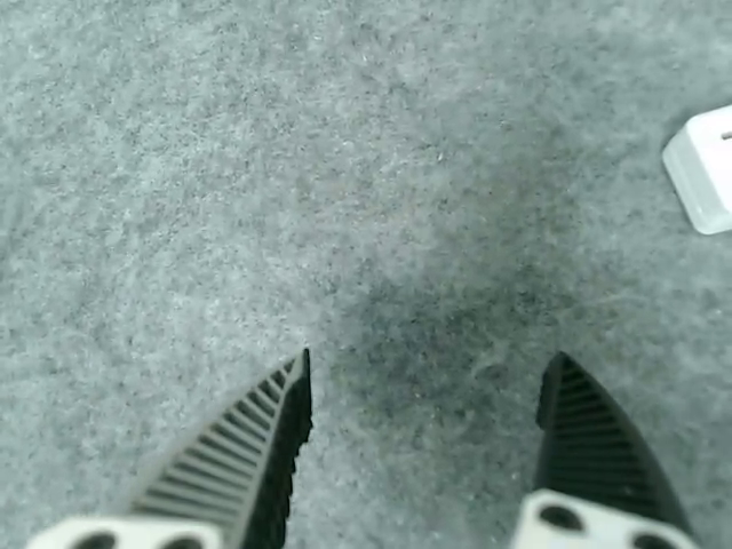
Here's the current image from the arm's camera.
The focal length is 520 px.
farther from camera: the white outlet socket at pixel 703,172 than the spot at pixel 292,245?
no

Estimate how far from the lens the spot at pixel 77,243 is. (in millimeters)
151 mm

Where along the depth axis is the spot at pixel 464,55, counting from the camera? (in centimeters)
14.1 cm

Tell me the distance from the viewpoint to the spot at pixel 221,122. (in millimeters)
149 mm

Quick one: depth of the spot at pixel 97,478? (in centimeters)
14.2 cm

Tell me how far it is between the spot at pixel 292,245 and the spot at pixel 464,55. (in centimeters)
7.0 cm

